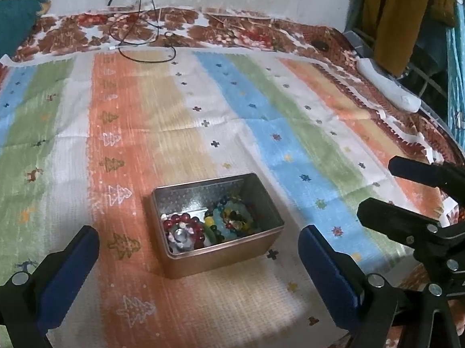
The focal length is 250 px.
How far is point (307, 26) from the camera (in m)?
1.108
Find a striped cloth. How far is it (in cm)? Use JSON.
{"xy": [129, 121], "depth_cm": 47.0}
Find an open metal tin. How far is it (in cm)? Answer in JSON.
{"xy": [221, 258], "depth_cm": 26.7}
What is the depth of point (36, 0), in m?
0.724
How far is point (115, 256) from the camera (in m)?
0.270
